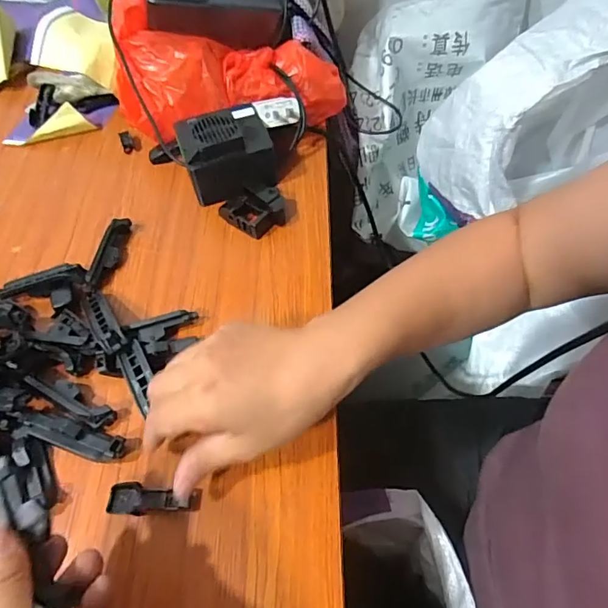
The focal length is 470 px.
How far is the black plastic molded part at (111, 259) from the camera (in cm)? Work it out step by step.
Opposite edges: (126, 218), (94, 291)
Physical size: about 6.7 cm
Size in the image = sqrt((126 - 94)^2 + (291 - 218)^2) = 80 px
Depth = focal length * physical size / size in the image = 470 * 6.7 / 80 = 39.4 cm
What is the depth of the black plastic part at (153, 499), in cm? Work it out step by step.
Opposite edges: (109, 496), (200, 504)
Physical size: about 5.6 cm
Size in the image = sqrt((200 - 109)^2 + (504 - 496)^2) = 91 px
Depth = focal length * physical size / size in the image = 470 * 5.6 / 91 = 28.9 cm
